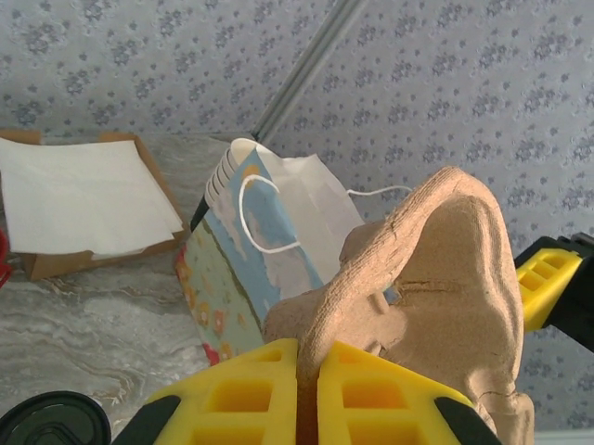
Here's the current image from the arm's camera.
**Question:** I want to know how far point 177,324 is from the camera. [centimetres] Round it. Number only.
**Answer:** 53

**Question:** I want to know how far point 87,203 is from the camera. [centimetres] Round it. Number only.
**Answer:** 51

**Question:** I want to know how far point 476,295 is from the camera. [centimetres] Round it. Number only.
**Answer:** 13

